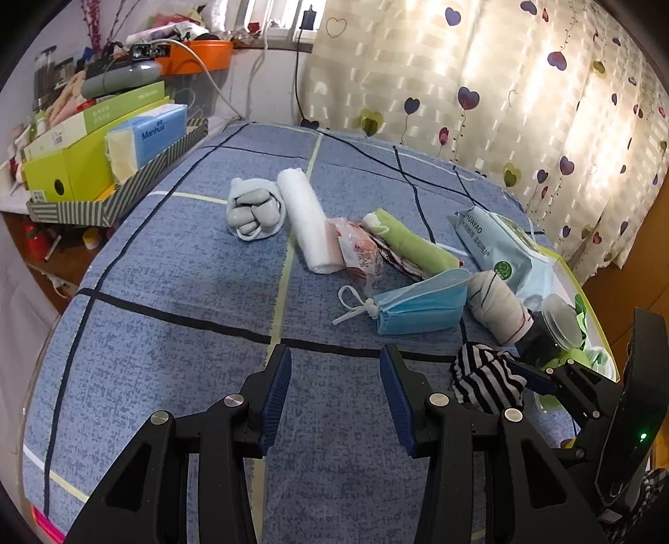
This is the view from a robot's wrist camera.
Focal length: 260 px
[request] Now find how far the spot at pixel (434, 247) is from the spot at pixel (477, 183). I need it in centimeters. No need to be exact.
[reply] 44
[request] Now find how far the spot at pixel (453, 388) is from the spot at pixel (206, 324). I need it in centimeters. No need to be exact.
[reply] 19
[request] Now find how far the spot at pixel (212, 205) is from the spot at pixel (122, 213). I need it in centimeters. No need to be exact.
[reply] 13
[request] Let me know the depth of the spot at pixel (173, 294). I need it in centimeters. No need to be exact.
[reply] 17
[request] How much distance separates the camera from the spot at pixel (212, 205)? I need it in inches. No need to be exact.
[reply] 10
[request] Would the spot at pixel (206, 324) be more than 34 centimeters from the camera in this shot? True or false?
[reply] false
